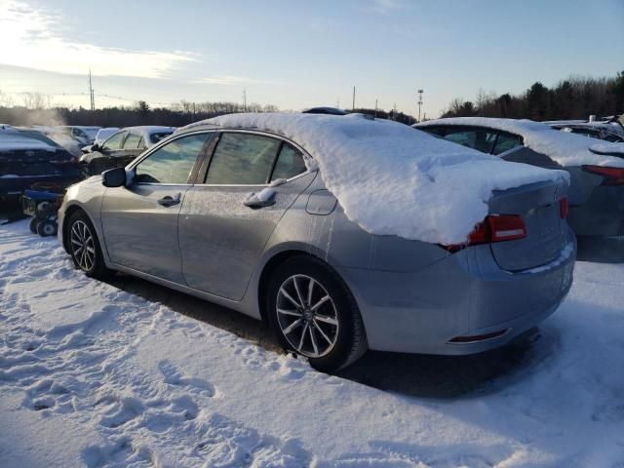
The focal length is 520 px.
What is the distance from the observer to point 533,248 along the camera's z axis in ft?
9.50

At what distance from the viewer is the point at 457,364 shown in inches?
133

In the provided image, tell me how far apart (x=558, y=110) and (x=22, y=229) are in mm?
51713

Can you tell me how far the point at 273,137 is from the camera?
3584 mm

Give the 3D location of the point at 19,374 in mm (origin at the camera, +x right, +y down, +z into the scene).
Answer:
(-1764, 851, 3125)

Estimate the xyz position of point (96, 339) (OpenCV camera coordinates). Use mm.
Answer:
(-1508, 739, 3613)

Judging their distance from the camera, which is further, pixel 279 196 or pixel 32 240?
pixel 32 240

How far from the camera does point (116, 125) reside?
2402 inches

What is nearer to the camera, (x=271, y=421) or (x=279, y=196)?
(x=271, y=421)

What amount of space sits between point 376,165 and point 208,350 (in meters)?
1.65

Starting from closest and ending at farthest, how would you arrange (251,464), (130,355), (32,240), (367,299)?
(251,464) → (367,299) → (130,355) → (32,240)

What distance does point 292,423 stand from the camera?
264cm

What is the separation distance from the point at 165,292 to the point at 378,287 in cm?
263

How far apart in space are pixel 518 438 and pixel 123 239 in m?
3.47

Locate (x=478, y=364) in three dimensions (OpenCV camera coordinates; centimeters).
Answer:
(108, 84, 336)

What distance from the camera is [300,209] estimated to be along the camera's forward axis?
3160 millimetres

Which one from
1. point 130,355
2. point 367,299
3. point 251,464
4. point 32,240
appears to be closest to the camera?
point 251,464

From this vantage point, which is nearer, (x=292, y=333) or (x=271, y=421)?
(x=271, y=421)

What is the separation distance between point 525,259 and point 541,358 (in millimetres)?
850

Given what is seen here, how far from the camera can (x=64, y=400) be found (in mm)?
2844

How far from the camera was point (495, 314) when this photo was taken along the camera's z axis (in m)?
2.68

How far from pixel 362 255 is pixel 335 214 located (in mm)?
311

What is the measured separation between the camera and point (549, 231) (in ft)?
10.1
